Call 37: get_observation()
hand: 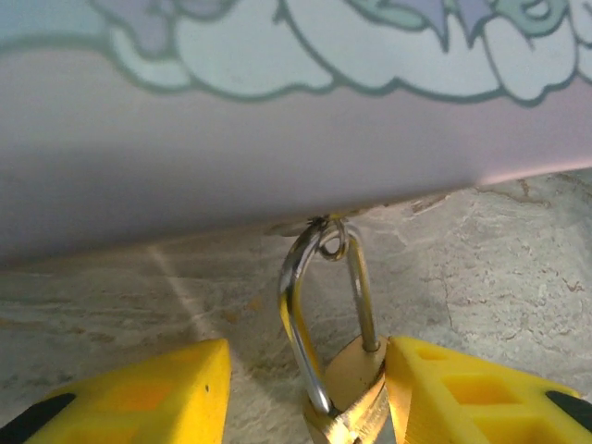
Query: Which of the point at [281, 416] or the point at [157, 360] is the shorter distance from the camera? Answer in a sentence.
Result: The point at [157, 360] is closest.
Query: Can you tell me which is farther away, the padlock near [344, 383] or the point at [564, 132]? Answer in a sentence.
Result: I think the padlock near [344, 383].
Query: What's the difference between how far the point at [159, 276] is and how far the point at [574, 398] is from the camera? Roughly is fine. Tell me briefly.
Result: Roughly 0.03m.
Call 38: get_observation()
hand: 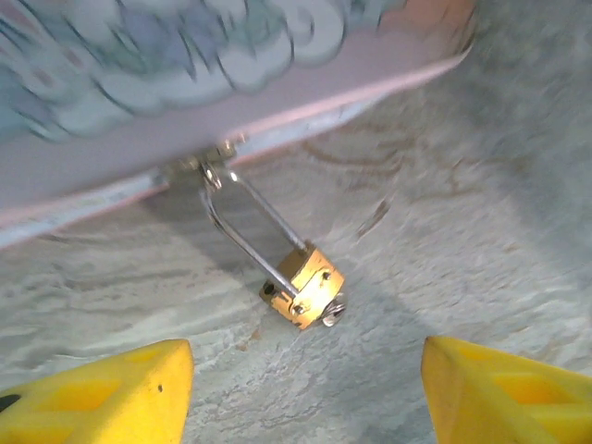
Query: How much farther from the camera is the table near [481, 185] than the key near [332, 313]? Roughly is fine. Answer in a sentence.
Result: My estimate is 0.04m.
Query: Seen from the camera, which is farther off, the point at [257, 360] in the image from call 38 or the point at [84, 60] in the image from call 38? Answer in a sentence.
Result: The point at [257, 360] in the image from call 38 sits farther back.
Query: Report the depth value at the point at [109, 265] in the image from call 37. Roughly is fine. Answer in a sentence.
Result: That's 0.09m.
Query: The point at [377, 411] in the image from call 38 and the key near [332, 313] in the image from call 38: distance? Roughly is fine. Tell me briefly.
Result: Roughly 0.06m in a straight line.
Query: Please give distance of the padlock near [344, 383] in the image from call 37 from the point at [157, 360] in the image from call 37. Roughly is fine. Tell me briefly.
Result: Looks like 0.05m.
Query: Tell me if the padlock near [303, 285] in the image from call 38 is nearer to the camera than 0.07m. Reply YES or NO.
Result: NO.
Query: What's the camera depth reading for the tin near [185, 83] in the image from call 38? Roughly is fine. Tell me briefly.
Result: Estimated at 0.08m.
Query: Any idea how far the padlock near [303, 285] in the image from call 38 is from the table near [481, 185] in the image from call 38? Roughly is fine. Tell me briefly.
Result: Best guess: 0.12m.
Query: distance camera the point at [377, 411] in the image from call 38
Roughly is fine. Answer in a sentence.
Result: I'd estimate 0.18m.
